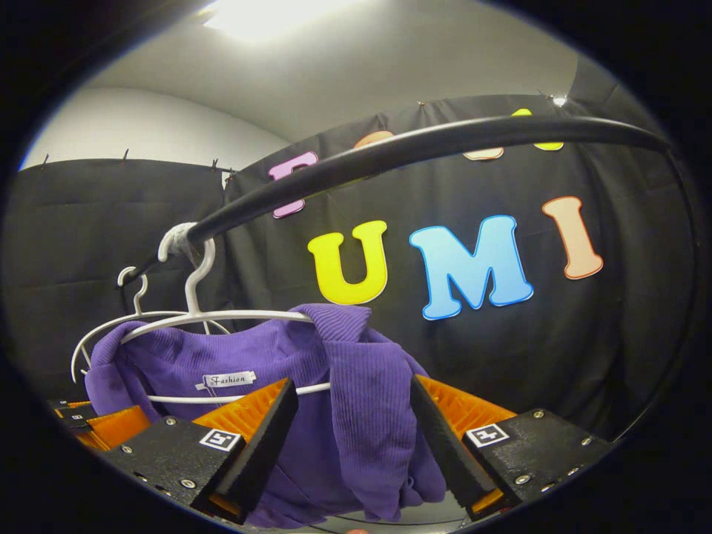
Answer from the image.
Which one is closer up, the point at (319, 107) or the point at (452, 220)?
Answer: The point at (452, 220).
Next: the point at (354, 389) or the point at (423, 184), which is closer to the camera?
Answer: The point at (354, 389).
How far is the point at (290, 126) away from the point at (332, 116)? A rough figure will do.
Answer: Roughly 0.5 metres.
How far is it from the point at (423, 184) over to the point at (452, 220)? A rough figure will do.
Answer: Roughly 0.2 metres.
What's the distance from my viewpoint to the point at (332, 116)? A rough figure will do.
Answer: Roughly 2.0 metres.
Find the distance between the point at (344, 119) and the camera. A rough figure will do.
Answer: Roughly 2.1 metres.
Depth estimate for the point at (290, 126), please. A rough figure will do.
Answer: Roughly 2.0 metres.
